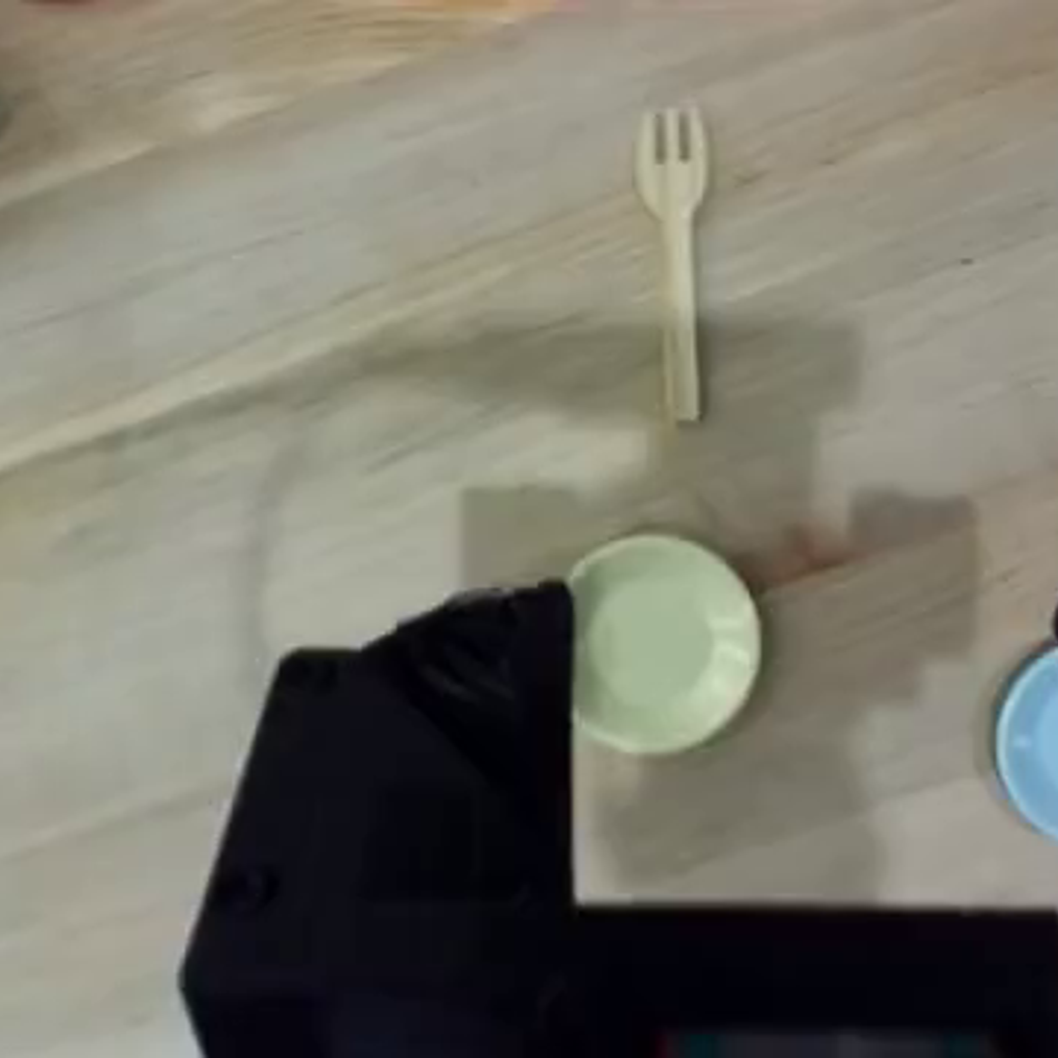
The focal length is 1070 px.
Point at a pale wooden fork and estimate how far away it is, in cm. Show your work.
Position in the image: (674, 142)
Edge pixels: (671, 110), (671, 412)
Apparent size = 412 − 110 = 302 px
Real size ≈ 11.1 cm
Distance = focal length × real size ÷ apparent size = 1070 × 11.1 ÷ 302 = 39.3 cm
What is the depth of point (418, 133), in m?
0.40
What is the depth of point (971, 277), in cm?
39.5
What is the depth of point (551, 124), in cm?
39.7
